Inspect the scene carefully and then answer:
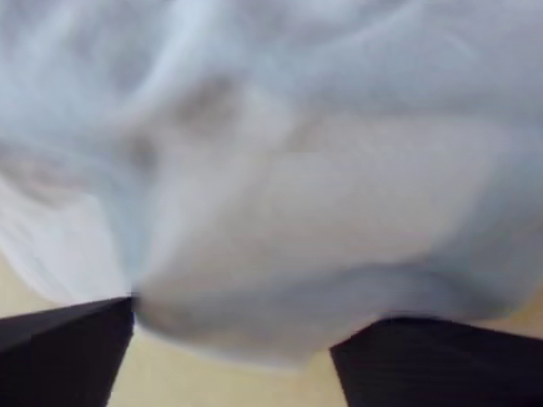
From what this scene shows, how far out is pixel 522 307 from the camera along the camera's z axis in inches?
3.79

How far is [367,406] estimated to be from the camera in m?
0.084

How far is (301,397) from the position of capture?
132 mm

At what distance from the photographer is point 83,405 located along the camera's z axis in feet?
0.228

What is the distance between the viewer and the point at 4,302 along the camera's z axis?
163 mm

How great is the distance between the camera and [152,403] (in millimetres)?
155

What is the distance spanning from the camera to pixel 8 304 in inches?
6.40
